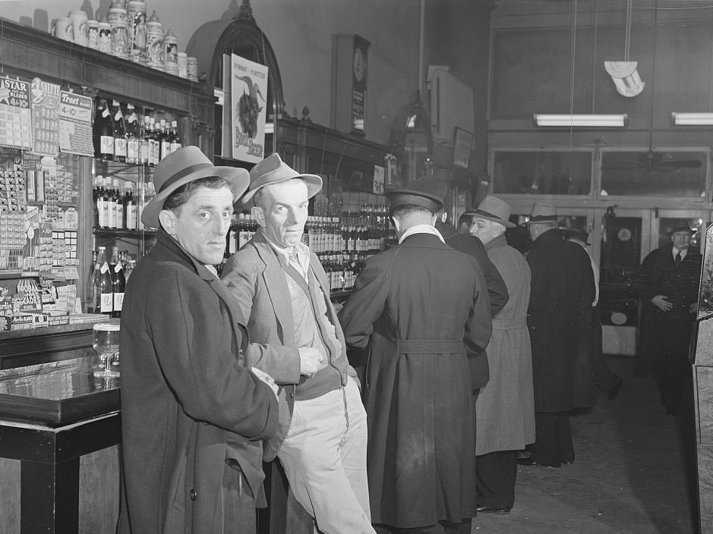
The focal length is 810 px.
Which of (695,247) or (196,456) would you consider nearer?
(196,456)

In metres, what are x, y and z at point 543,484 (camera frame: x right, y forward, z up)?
(1.10, 4.81, -1.28)

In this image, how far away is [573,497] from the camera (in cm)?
454

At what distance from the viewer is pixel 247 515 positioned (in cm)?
207

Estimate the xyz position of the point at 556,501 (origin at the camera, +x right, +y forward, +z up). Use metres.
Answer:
(1.10, 4.49, -1.29)

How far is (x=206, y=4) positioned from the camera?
5397mm

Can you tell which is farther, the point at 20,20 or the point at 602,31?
the point at 602,31

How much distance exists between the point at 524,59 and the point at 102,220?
370cm

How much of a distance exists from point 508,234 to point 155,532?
4595 mm

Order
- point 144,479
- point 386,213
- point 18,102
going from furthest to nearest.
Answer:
point 386,213, point 18,102, point 144,479

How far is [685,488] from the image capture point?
4.78 metres

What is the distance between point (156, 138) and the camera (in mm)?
4827

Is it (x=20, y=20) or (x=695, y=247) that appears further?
(x=695, y=247)

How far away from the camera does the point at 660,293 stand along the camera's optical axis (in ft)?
20.6

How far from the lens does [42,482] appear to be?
2034mm

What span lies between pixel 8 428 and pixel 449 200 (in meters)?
6.02

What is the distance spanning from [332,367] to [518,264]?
2.19m

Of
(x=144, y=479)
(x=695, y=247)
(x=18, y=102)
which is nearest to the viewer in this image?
(x=144, y=479)

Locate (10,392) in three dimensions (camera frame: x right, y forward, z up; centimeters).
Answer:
(-92, 216, -33)

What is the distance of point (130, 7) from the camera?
4.53 m

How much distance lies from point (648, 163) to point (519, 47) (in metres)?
1.38

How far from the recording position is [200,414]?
1881 mm

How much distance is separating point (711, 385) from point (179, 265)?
2.52 metres
